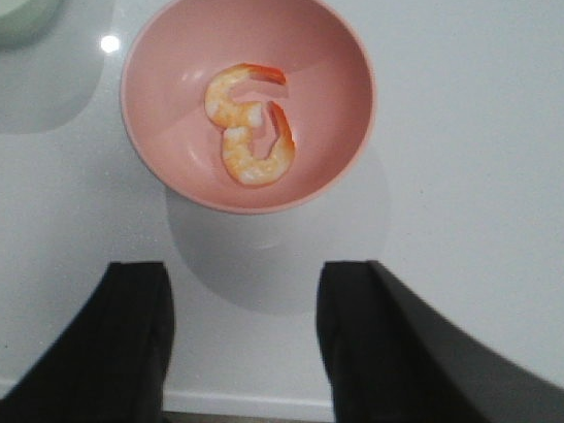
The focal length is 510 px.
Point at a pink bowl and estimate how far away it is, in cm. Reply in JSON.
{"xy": [223, 25], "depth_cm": 30.6}
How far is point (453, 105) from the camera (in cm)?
33.6
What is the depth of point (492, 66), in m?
0.346
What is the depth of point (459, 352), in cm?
7.7
